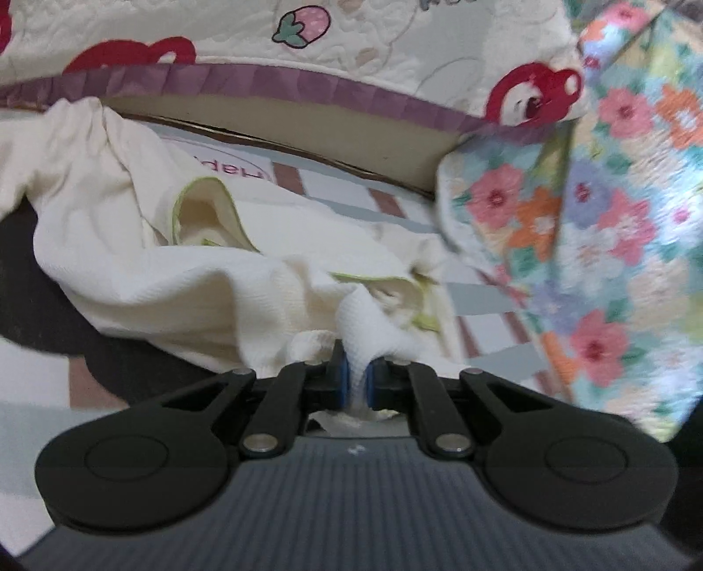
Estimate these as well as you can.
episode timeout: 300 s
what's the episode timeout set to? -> 300 s
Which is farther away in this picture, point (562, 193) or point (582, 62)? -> point (562, 193)
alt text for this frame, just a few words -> Black gripper holding white cloth on a bed
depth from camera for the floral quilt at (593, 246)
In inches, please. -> 23.7
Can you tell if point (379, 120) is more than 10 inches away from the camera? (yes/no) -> Yes
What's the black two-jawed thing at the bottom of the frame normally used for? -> It's used for grasping and picking up objects.
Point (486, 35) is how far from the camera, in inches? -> 14.8
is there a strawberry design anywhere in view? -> Yes, there is.
